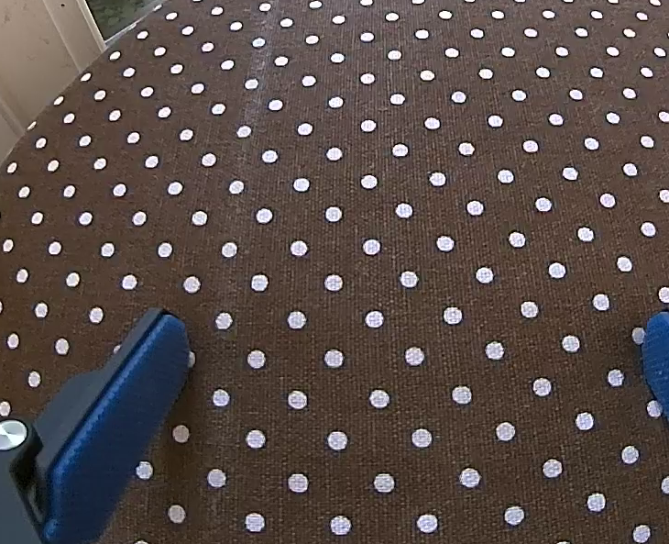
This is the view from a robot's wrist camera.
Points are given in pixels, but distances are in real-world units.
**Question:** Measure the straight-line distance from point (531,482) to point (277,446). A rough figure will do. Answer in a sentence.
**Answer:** The distance of point (531,482) from point (277,446) is about 5 cm.

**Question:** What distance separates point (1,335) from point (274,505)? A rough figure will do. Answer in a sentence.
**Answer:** The actual distance between point (1,335) and point (274,505) is close to 8 cm.

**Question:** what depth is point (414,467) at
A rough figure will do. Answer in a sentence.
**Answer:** Point (414,467) is at a depth of 10 cm.

